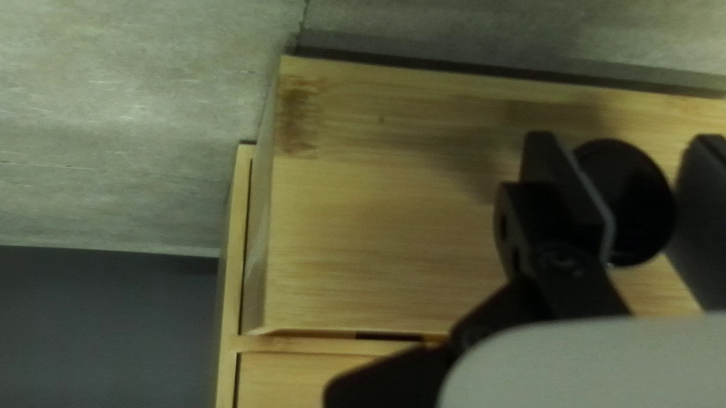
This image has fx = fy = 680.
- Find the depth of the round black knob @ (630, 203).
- about 15.8 cm
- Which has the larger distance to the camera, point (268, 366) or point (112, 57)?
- point (268, 366)
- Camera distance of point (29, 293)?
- about 62.9 cm
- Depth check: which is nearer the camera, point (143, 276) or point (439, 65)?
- point (439, 65)
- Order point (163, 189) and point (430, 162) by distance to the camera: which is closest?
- point (430, 162)
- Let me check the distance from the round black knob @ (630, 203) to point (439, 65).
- about 7.7 cm
